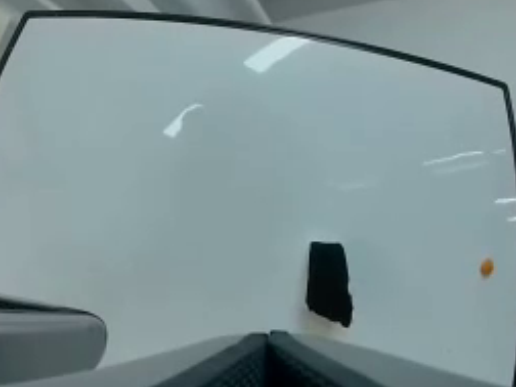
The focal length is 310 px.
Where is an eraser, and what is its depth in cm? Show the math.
Pixel: (326, 283)
Edges: (329, 242), (329, 320)
Span in the image = 320 − 242 = 78 px
True span ≈ 12.4 cm
Depth = focal length × true span / span in the image = 310 × 12.4 / 78 = 49.3 cm
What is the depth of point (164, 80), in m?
0.57
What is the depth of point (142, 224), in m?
0.49
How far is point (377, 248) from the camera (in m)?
0.54
